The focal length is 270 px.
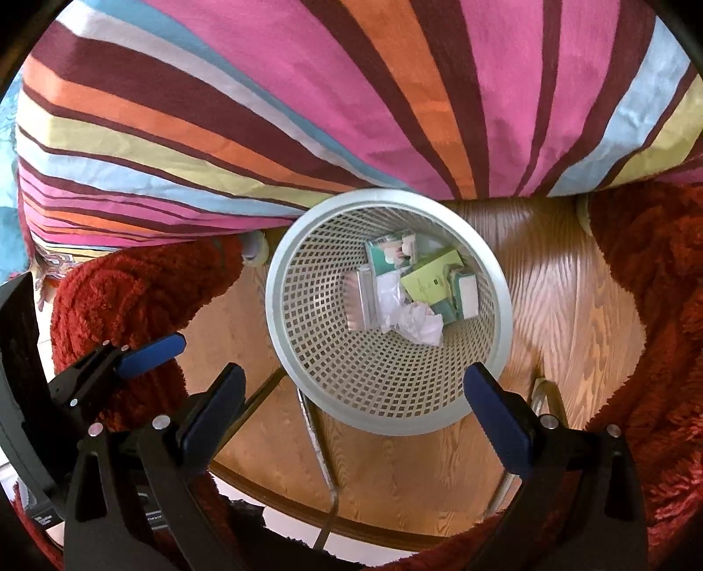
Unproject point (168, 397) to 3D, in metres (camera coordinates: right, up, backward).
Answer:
(-0.193, -0.110, -0.211)

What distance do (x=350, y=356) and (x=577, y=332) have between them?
0.395 metres

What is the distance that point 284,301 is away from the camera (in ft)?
0.985

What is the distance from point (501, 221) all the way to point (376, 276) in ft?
0.724

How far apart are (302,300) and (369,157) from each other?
224mm

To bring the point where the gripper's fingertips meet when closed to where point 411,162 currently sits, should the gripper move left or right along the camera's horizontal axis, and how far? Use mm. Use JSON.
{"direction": "right", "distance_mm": 31}

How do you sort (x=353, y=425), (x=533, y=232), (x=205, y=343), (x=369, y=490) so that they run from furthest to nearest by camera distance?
(x=205, y=343)
(x=369, y=490)
(x=533, y=232)
(x=353, y=425)

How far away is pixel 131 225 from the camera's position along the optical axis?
0.603ft

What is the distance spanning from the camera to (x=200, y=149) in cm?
10.4

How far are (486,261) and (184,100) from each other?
21.4 cm

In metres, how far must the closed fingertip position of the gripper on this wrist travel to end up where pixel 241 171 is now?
0.126

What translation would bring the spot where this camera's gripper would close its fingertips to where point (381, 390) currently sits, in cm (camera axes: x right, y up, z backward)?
(2.9, -8.8, -18.8)

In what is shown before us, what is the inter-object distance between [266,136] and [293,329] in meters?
0.242

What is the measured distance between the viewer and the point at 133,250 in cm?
25.3

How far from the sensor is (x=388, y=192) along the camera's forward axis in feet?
0.692

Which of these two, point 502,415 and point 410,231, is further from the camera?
point 410,231

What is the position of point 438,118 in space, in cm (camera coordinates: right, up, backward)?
(3.5, 7.3, -9.5)

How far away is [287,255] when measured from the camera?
271 mm

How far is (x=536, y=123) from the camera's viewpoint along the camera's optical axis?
0.273 ft

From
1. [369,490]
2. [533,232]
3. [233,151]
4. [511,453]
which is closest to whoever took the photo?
[511,453]

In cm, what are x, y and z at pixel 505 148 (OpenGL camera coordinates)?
(7.8, 7.4, -11.3)

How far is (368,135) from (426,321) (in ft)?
0.869

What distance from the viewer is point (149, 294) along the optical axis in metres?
0.244

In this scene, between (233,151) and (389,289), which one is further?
(389,289)

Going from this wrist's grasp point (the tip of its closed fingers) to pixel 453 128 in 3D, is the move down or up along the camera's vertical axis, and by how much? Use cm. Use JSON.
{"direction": "up", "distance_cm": 10.9}

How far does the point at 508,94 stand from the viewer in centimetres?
6.9
